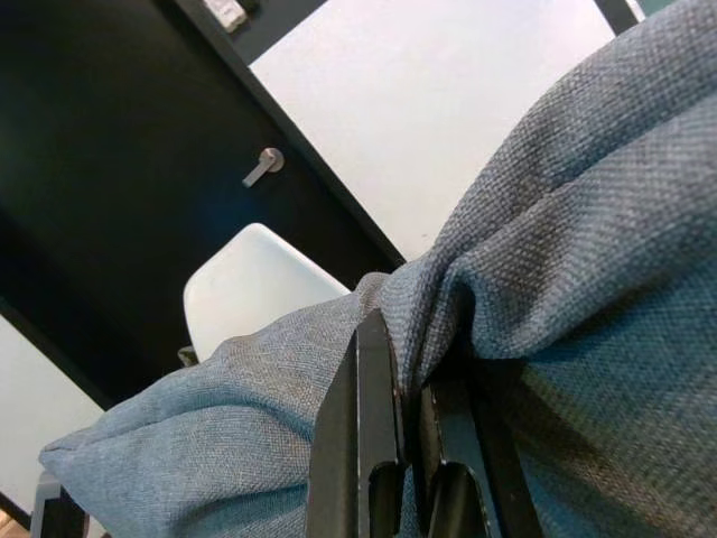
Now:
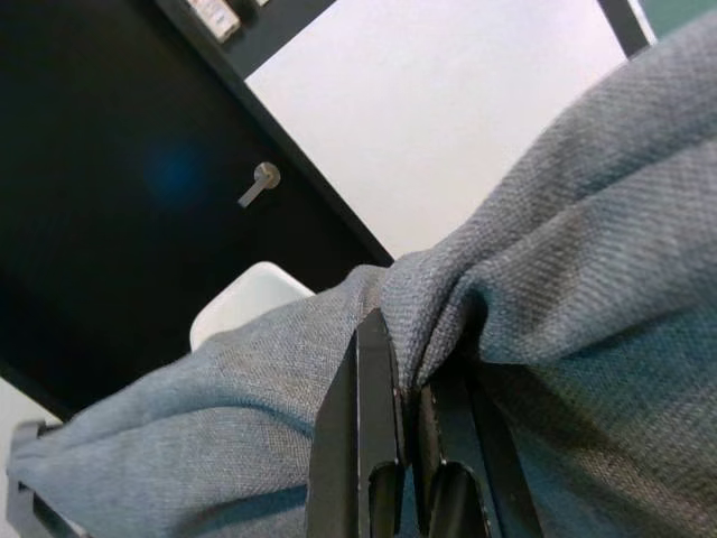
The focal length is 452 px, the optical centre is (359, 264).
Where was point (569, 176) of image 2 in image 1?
moved
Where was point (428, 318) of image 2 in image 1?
moved
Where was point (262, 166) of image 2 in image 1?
[267, 151]
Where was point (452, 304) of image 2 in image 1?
moved
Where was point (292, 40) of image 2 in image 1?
[294, 32]
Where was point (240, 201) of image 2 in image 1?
[244, 180]
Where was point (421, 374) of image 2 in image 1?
moved
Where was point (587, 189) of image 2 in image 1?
moved
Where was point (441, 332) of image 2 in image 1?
moved
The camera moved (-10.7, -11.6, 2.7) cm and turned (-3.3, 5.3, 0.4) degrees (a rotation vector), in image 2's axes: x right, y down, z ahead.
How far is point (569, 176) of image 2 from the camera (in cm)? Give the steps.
Same point in image 1: it moved, so can't triangulate
Depth by eye ≈ 6.6 cm
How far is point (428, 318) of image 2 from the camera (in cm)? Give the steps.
Same point in image 1: it moved, so can't triangulate
Depth by eye ≈ 7.9 cm
